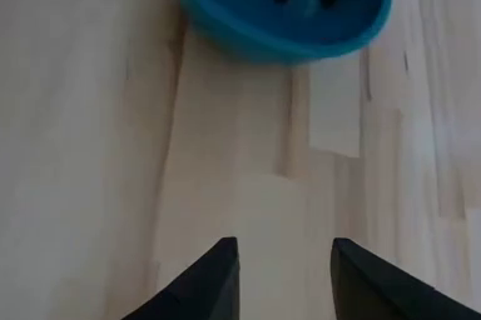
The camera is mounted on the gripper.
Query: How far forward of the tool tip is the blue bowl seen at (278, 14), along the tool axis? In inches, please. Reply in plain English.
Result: The remaining forward travel before the fingers are even with the blue bowl seen at (278, 14) is 8.1 inches.
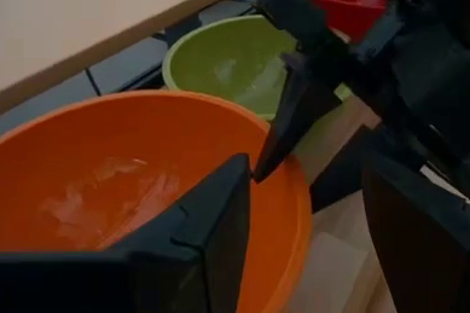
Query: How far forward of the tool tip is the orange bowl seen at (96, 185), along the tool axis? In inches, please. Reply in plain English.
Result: The remaining forward travel before the fingers are even with the orange bowl seen at (96, 185) is 6.2 inches.
